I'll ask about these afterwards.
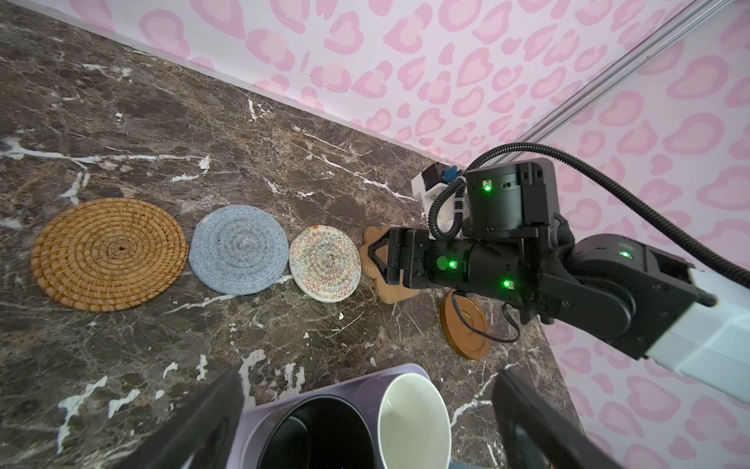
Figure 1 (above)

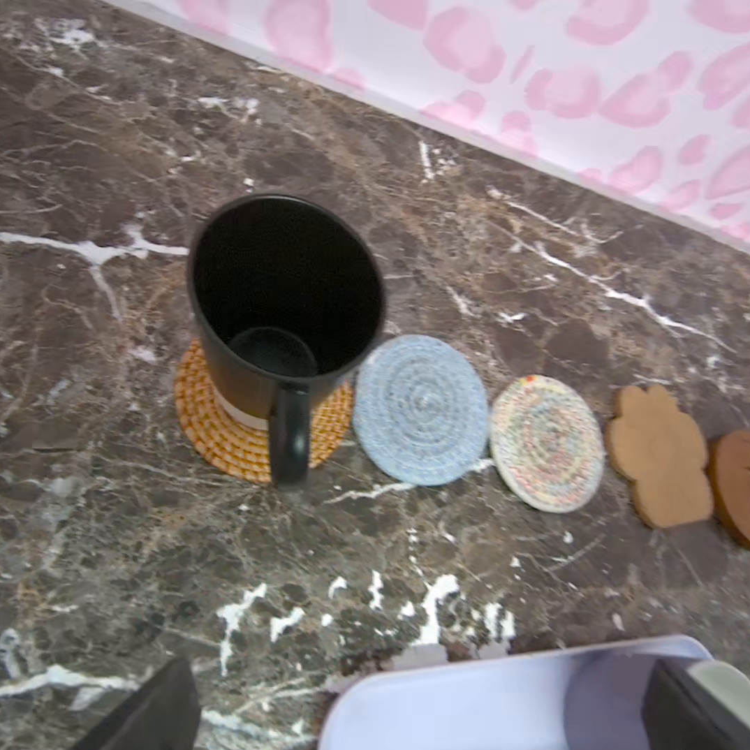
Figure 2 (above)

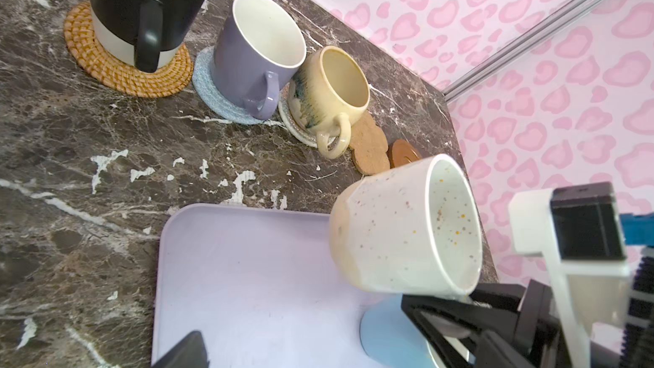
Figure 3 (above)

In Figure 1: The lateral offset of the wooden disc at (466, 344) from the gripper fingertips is 17 cm to the right.
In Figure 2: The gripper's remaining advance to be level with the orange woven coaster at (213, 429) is 19 cm.
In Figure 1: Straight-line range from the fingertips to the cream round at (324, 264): 27 cm.
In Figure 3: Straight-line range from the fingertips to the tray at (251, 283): 22 cm.
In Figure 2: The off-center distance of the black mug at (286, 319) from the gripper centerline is 7 cm to the left.
